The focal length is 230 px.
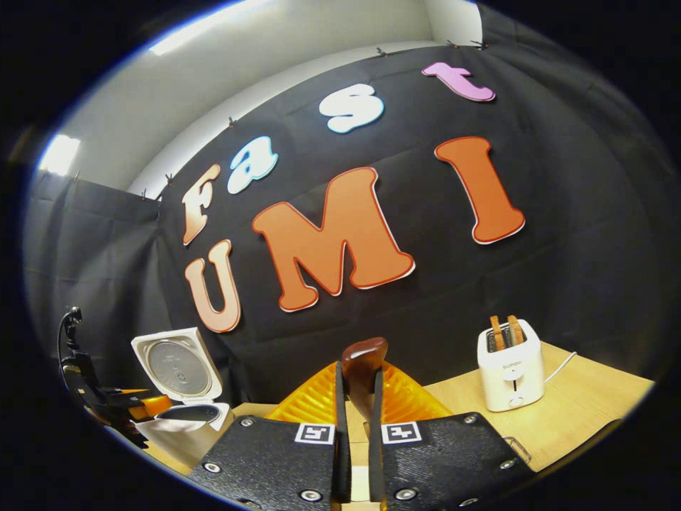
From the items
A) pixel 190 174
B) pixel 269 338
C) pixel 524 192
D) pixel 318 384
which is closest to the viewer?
pixel 318 384

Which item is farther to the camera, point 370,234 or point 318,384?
point 370,234

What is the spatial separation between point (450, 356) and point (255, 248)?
25.76 inches

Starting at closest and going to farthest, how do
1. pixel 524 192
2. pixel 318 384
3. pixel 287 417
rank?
1. pixel 287 417
2. pixel 318 384
3. pixel 524 192

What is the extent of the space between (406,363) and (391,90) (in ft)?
3.193

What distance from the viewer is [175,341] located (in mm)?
459

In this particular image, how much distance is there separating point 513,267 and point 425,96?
0.654 meters

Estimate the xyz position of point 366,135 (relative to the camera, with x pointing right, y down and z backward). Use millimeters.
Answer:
(69, -393, -572)

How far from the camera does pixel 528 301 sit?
0.447 meters

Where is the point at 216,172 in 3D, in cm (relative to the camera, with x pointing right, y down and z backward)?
(-51.2, -38.7, -77.5)

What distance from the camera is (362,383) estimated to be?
0.111 meters

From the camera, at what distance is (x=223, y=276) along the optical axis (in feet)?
2.202

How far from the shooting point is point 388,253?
53.3cm

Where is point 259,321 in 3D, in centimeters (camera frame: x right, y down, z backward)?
(-24.7, 22.4, -62.8)

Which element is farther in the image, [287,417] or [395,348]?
[395,348]

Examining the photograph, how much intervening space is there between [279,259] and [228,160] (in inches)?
21.65

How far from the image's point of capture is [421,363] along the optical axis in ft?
1.709

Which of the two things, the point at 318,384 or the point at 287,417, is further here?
the point at 318,384

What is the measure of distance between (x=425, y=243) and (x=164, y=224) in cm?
116.5

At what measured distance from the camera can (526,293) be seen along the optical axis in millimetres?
448

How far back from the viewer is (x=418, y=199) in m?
0.521

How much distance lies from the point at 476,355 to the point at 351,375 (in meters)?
0.573

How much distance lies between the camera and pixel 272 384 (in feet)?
2.039
